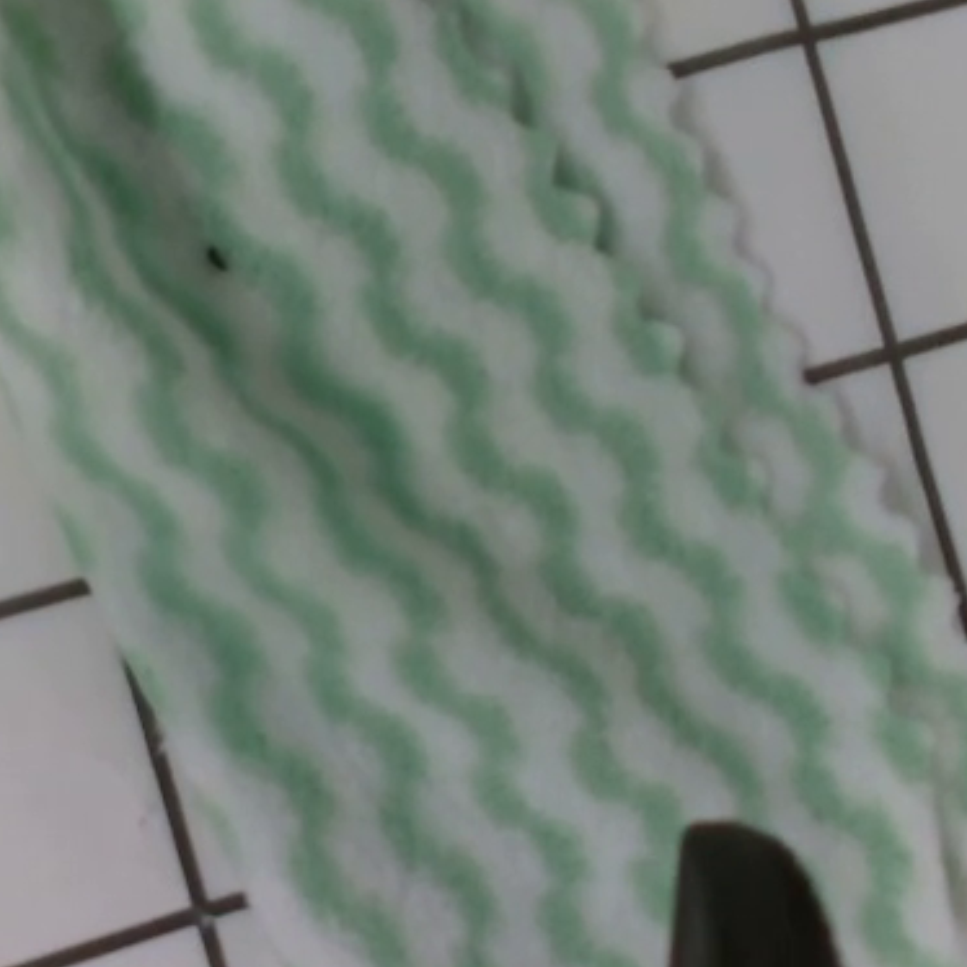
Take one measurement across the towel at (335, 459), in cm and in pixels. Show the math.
Real size ~ 10.5 cm
Edge pixels: (93, 583), (740, 253)
Size in the image = sqrt((740 - 93)**2 + (583 - 253)**2) = 726 px
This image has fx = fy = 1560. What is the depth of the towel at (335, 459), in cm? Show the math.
Depth = focal length * real size / size in the image = 1560 * 10.5 / 726 = 22.6 cm
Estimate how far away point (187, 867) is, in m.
0.216
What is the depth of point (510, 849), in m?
0.222
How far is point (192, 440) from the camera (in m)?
0.215
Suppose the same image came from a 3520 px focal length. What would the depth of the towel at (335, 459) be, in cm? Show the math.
Depth = focal length * real size / size in the image = 3520 * 10.5 / 726 = 50.9 cm
